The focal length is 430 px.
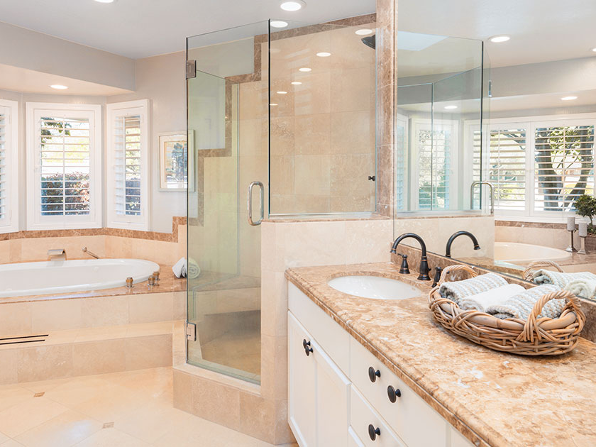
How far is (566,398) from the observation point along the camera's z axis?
755mm

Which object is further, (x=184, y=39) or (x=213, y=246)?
(x=184, y=39)

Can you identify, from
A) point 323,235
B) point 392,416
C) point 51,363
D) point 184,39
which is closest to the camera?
point 392,416

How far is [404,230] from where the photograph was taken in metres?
2.11

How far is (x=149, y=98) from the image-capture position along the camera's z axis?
4.39 m

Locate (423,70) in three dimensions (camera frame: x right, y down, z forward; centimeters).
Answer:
(59, -72, 202)

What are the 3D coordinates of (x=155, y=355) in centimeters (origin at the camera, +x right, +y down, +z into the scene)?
(-103, 95, 313)

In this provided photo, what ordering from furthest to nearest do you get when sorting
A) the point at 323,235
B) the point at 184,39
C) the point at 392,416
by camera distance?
1. the point at 184,39
2. the point at 323,235
3. the point at 392,416

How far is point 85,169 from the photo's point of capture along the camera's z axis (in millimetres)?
4566

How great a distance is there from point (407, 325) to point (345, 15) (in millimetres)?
2696

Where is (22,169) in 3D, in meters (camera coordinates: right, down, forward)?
(-2.80, -0.54, 4.39)

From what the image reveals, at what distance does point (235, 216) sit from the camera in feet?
8.51

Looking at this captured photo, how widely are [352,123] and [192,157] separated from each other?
101 cm

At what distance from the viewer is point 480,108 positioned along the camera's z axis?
1496 mm

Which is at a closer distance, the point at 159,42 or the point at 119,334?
the point at 119,334

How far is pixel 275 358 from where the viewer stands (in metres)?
2.12

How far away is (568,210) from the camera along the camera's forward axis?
111 cm

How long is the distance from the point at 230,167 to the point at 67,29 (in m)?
2.22

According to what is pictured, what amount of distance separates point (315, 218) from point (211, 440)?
1.27 metres

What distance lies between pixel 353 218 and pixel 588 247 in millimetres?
1171

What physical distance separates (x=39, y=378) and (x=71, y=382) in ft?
0.73

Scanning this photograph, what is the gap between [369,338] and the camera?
3.56 ft

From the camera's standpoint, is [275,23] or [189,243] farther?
[189,243]
